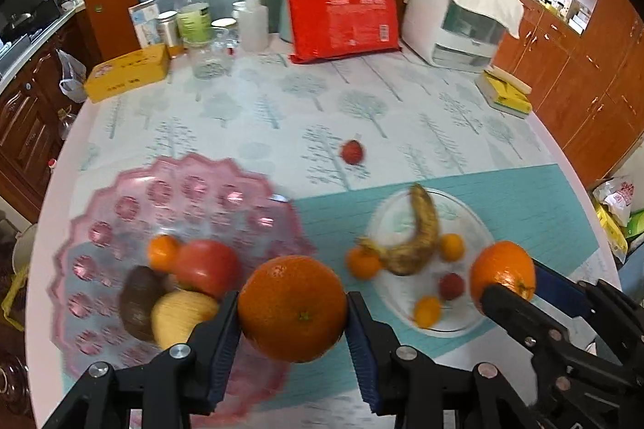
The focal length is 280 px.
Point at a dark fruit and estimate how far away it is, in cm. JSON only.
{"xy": [451, 284], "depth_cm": 27.7}
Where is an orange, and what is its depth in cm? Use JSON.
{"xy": [291, 305], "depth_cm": 9.7}
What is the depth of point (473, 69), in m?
0.56
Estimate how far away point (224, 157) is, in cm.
37.7
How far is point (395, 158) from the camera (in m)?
0.39
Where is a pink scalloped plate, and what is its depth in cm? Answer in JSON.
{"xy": [189, 197], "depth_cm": 30.2}
